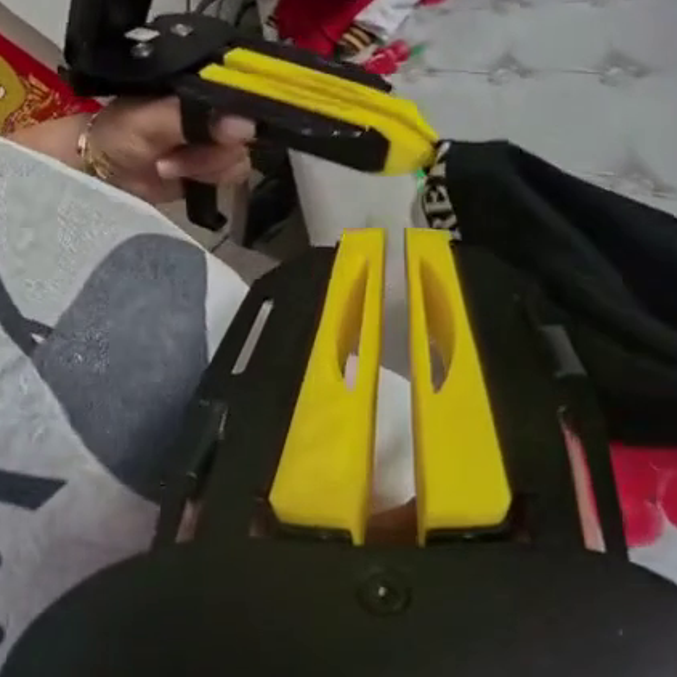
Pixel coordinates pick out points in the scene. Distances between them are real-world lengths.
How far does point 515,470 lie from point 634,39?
460 millimetres

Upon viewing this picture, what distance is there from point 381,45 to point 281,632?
0.681m

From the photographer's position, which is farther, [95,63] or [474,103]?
[474,103]

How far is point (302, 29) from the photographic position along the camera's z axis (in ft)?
2.000

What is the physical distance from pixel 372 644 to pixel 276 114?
0.556ft

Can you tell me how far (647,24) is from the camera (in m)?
0.299

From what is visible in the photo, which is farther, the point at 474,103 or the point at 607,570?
the point at 474,103

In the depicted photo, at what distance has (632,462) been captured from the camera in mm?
242

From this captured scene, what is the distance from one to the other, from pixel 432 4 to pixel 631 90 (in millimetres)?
362

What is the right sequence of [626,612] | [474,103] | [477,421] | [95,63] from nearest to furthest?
1. [626,612]
2. [477,421]
3. [95,63]
4. [474,103]

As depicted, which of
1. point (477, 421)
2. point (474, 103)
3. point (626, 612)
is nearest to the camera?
point (626, 612)

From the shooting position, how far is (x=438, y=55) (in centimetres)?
47.3

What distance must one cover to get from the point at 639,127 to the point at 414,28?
1.244 feet

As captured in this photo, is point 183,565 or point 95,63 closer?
point 183,565

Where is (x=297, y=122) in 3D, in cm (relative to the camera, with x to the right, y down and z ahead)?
(-1.7, -8.3, 16.1)

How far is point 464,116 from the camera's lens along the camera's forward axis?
1.374 ft

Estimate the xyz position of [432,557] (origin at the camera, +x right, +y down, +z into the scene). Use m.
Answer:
(0.011, 0.028, 0.054)

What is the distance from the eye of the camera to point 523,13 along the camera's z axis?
40.3 cm

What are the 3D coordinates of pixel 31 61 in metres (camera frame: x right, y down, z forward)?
(-1.167, -0.938, 1.224)

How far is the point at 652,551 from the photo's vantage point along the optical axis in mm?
218

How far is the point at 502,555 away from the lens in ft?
0.174

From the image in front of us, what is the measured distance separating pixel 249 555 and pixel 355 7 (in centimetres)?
68.5

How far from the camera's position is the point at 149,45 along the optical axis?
0.166 metres
